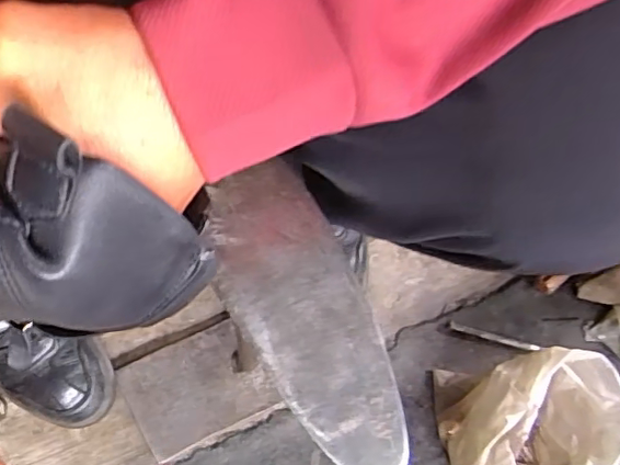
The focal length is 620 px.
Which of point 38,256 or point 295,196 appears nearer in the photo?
point 38,256

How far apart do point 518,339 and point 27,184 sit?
552 mm

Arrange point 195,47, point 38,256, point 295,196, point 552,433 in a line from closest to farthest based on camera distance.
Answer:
point 38,256, point 195,47, point 295,196, point 552,433

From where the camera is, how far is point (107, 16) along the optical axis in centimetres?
17.7

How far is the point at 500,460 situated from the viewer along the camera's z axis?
0.518 meters

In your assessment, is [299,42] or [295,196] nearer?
[299,42]

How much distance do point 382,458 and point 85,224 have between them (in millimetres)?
162

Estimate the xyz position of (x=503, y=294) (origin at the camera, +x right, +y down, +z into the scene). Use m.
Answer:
(0.183, 0.066, 0.643)

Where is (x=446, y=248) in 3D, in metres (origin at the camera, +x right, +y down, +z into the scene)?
(0.052, 0.009, 0.264)

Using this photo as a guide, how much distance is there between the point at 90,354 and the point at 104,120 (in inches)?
16.04

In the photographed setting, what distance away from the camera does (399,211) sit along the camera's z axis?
269mm

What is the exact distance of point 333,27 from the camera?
18.3cm

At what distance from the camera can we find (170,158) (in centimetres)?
18.6

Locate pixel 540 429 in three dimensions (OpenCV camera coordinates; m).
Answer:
(0.210, 0.187, 0.596)

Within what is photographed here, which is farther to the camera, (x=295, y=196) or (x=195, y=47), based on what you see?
(x=295, y=196)

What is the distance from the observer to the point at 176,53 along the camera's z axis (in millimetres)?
179

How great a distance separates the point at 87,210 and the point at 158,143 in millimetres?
31

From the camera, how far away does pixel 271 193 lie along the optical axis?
0.271 metres

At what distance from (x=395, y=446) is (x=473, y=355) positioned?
374 millimetres

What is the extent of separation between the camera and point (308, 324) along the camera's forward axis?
0.257 m

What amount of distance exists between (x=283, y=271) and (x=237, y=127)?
86 millimetres

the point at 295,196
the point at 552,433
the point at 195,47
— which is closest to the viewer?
the point at 195,47

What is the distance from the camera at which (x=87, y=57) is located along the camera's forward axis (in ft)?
0.550
